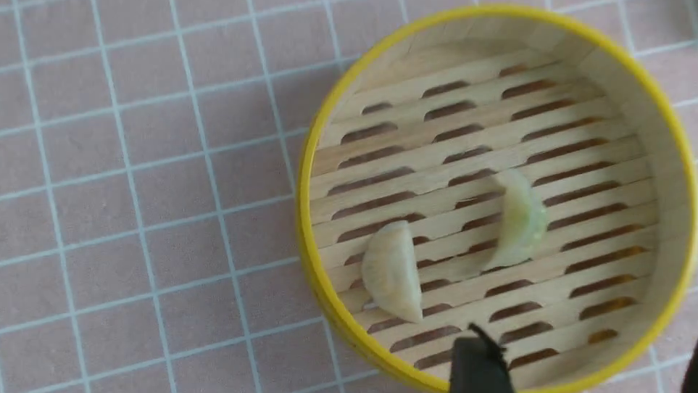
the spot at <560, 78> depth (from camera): 394 mm
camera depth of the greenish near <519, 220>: 377 mm
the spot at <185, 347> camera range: 386 mm
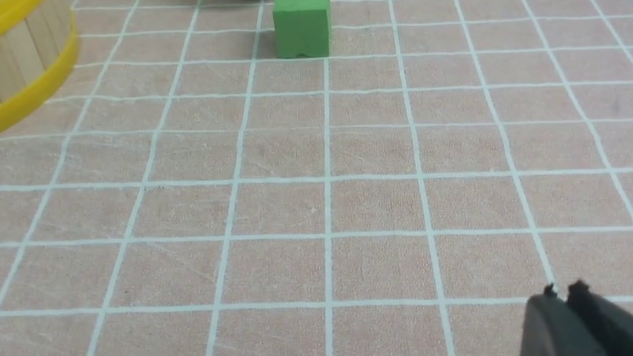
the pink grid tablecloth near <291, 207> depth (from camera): 315 mm
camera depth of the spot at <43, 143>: 360 mm
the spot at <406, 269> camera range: 284 mm
